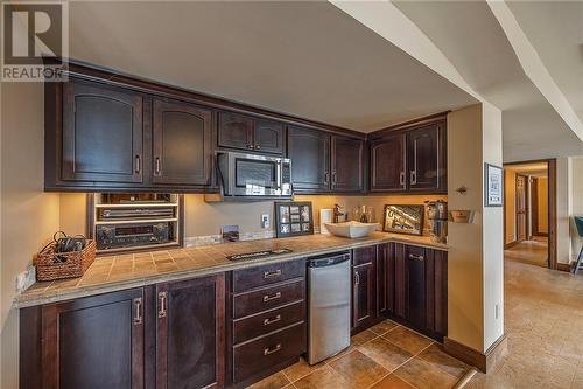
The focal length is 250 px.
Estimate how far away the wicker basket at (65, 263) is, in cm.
136.4
